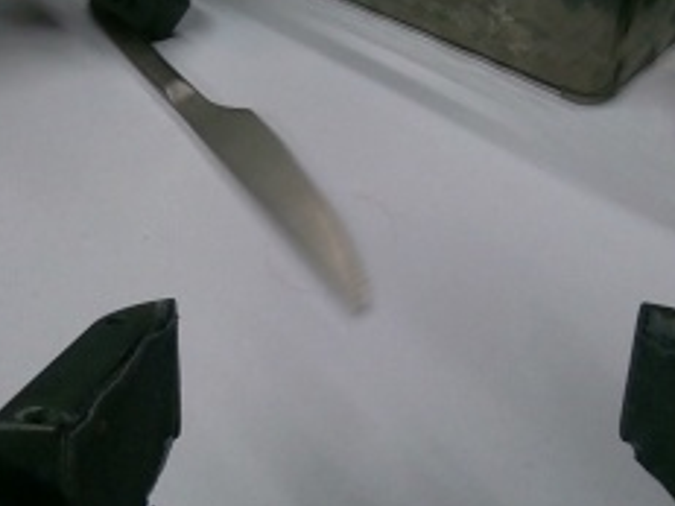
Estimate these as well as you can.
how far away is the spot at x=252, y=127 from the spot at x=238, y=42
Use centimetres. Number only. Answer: 5.8
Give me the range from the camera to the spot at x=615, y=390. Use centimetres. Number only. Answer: 14.4
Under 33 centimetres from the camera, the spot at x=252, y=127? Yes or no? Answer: yes
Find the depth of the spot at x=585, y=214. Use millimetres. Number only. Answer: 179
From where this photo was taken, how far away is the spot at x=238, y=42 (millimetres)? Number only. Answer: 267
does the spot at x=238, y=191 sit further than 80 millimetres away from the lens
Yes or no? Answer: yes
